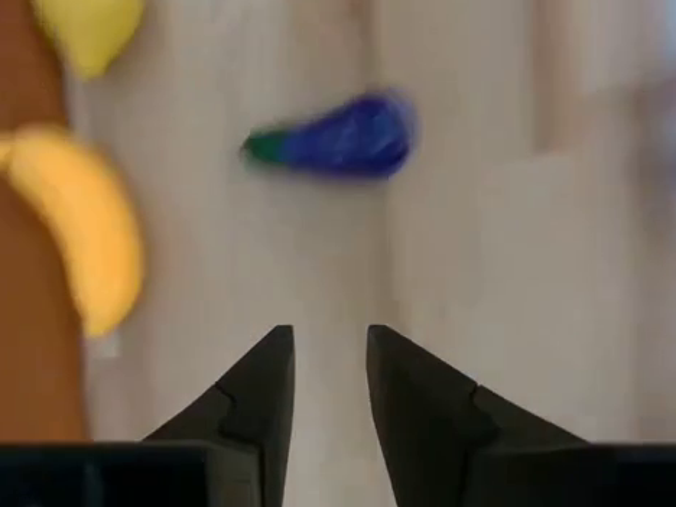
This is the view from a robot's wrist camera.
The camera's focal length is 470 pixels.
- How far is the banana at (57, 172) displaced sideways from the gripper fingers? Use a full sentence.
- Relative to the jaws, the side-to-side position of the banana at (57, 172) is 11.3 centimetres left.
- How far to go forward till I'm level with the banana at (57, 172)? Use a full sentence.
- Along where the gripper points, the separation between its tips and the banana at (57, 172) is 10.6 centimetres.
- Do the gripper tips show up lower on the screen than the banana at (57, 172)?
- Yes.
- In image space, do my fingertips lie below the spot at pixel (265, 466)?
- No.
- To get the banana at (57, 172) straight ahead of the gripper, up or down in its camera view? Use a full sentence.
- In the camera picture, the jaws need to travel toward the banana at (57, 172) by going up.
